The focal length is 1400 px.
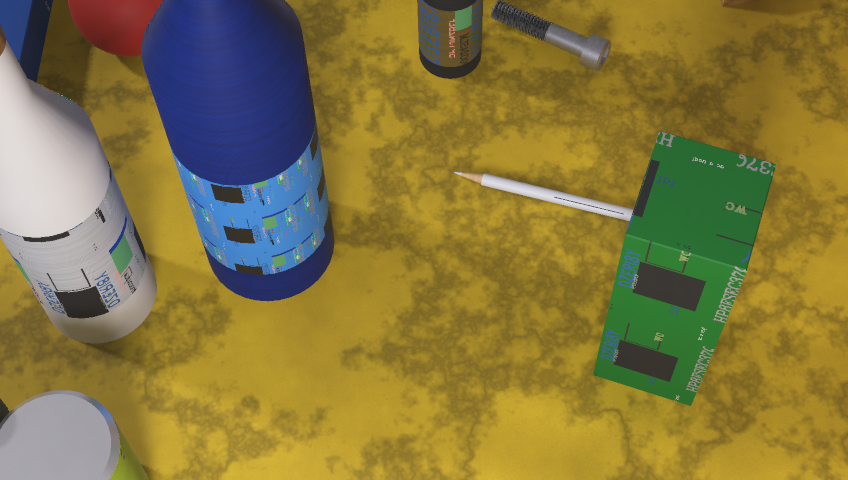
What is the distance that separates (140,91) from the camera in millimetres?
1030

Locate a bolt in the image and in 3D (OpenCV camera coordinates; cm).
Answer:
(555, 34), at (9.6, -15.0, 102.5)

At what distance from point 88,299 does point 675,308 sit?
36.2cm

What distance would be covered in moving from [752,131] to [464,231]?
222 millimetres

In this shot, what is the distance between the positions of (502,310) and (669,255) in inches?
8.33

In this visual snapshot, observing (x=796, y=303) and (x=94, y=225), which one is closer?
(x=94, y=225)

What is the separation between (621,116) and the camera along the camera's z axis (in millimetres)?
1013

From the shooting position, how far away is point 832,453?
891 mm

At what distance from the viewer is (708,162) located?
76.7 centimetres

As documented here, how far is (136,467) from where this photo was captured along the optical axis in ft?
2.736

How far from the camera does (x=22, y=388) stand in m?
0.922

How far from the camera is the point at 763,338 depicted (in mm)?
929

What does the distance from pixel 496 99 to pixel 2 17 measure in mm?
362

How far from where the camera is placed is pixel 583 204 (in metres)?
0.970

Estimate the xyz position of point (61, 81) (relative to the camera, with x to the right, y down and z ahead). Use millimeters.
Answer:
(-267, -117, 1036)

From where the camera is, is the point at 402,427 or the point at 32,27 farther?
the point at 32,27

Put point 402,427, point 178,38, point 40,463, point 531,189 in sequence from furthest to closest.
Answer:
point 531,189
point 402,427
point 40,463
point 178,38

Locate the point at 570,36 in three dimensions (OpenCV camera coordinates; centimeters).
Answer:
(10.7, -14.8, 102.2)
